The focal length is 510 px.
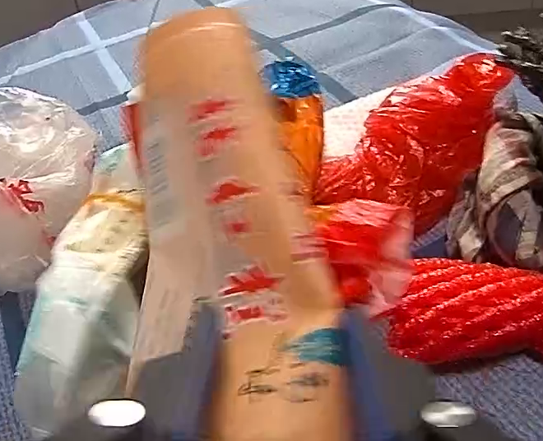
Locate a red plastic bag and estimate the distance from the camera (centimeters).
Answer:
[410, 140], 19.9 centimeters

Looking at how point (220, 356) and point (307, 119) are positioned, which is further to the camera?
point (307, 119)

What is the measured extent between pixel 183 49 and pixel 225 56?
15mm

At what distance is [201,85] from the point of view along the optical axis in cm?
14.9

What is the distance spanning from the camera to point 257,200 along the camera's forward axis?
131mm

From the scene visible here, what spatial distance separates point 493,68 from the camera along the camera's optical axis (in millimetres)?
197

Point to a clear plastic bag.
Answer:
(6, 189)

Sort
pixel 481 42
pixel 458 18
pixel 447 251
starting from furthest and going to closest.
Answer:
1. pixel 458 18
2. pixel 481 42
3. pixel 447 251

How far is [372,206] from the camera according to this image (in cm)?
15.8

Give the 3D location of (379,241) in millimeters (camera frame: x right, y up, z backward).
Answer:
(32, -6, -150)

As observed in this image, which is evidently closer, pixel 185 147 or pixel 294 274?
pixel 294 274

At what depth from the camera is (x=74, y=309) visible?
12.9cm

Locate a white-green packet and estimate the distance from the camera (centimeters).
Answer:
(81,313), 12.9 centimeters

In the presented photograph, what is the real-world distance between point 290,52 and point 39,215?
21.4 cm

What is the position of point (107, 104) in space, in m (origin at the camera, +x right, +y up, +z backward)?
(-0.108, 0.075, -0.316)

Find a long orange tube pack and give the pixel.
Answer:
[220, 181]

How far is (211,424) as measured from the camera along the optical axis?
0.321ft

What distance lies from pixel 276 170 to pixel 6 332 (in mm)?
147

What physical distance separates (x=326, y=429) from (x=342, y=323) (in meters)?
0.025

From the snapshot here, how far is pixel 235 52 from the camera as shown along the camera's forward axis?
15.5 cm

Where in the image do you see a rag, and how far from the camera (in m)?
[525, 189], 0.167 m

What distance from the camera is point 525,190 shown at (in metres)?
0.167
